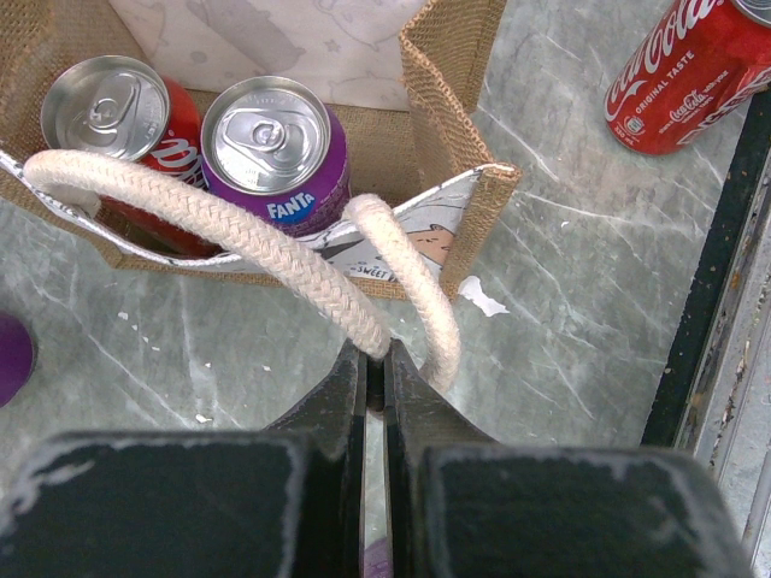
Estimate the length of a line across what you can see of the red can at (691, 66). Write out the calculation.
Real span ≈ 6.3 cm
Opposite edges: (659, 22), (726, 113)
Apparent span = √((726 - 659)² + (113 - 22)²) = 113 px
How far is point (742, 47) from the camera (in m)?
0.217
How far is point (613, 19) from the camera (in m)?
0.338
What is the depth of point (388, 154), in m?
0.314
